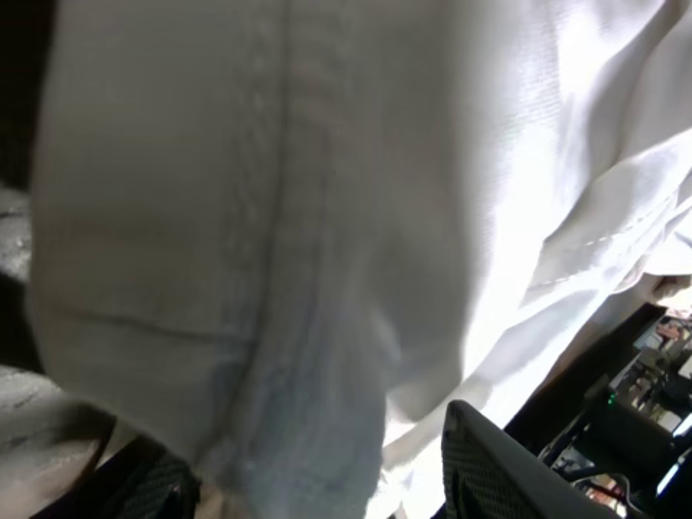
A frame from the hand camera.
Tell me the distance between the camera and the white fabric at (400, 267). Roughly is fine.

2 inches.

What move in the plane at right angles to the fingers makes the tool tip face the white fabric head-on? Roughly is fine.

0 inches to the right, 2 inches up.

